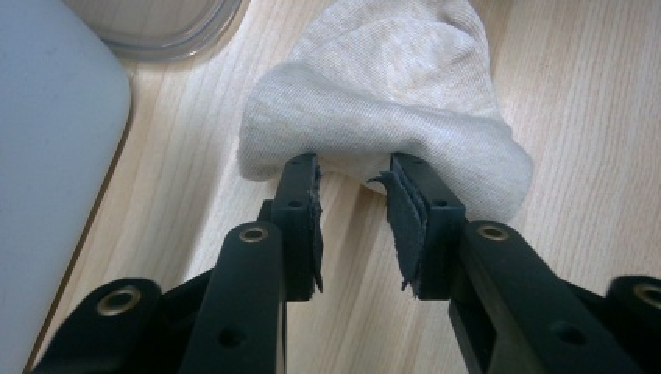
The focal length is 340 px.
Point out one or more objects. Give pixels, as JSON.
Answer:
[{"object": "sock", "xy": [390, 100]}]

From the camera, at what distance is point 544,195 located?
0.439 feet

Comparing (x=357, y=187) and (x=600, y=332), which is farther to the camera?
(x=357, y=187)

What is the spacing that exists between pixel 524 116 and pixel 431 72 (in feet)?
0.17

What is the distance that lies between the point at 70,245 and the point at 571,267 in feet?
0.63

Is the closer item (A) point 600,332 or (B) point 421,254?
(A) point 600,332

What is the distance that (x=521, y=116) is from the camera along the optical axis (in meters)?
0.14

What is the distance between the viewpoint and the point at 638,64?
142mm

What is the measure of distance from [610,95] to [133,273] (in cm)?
20.9

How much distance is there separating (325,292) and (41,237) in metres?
0.10

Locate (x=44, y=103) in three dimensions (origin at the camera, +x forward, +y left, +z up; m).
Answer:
(0.101, 0.086, 0.025)

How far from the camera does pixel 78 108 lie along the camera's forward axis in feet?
0.37

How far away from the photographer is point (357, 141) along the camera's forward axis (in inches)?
3.91

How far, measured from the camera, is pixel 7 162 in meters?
0.10

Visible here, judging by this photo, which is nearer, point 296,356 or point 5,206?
point 5,206

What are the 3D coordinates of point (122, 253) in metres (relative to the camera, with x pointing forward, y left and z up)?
(0.136, 0.085, -0.027)

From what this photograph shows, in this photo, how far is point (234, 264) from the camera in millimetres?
65

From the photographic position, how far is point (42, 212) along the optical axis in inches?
4.40
